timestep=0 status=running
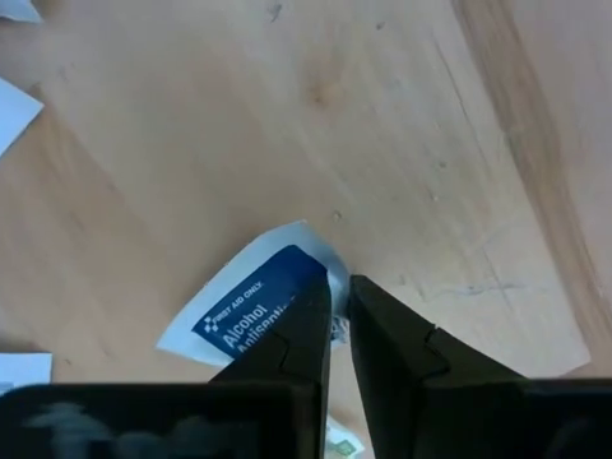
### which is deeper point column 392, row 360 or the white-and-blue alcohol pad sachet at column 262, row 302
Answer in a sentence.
The white-and-blue alcohol pad sachet at column 262, row 302 is the farther one.

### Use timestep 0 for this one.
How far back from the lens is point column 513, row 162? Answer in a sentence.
Its depth is about 99 millimeters.

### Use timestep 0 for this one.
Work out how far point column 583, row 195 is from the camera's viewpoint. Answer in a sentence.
I'd estimate 102 millimeters.

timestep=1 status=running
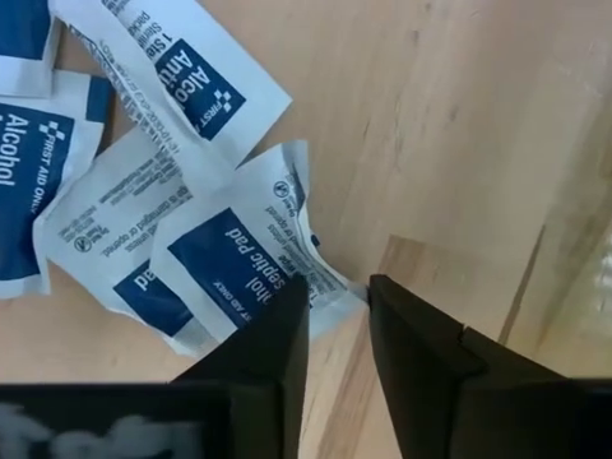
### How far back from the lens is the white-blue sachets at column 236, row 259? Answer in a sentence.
Its depth is about 102 millimeters.

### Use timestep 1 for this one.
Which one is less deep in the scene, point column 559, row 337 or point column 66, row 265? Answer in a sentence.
Point column 66, row 265 is closer to the camera.

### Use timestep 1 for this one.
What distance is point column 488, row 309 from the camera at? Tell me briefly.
Estimated at 120 millimeters.

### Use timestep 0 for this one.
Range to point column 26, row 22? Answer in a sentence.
It's 84 millimeters away.

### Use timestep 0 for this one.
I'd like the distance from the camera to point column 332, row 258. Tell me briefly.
104 millimeters from the camera.

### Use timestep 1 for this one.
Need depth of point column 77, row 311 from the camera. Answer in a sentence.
Its depth is about 103 millimeters.

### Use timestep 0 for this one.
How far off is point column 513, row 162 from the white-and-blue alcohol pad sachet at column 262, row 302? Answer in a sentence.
It comes to 70 millimeters.

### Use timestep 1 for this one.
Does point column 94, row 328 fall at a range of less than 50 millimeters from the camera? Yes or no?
No.

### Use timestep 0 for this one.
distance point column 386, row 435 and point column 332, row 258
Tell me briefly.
approx 43 millimeters

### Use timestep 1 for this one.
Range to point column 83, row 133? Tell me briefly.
Roughly 91 millimeters from the viewpoint.

